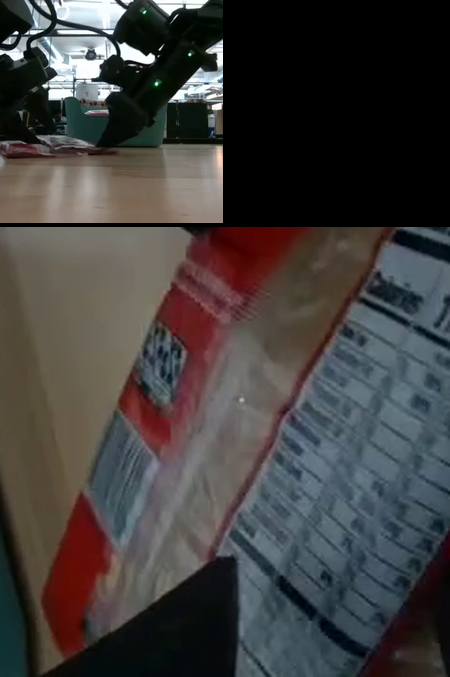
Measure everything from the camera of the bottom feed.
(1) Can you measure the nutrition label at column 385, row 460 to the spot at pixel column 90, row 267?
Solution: Just about 12.0 centimetres.
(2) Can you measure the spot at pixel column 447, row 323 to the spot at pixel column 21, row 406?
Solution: Just about 15.9 centimetres.
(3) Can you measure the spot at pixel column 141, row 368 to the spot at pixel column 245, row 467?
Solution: Just about 5.1 centimetres.
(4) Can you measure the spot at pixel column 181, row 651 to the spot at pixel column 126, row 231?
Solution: Just about 13.8 centimetres.
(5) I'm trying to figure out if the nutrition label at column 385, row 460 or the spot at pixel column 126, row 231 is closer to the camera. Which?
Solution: Looks like the nutrition label at column 385, row 460.
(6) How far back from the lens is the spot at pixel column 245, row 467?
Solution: Close to 13.9 centimetres.
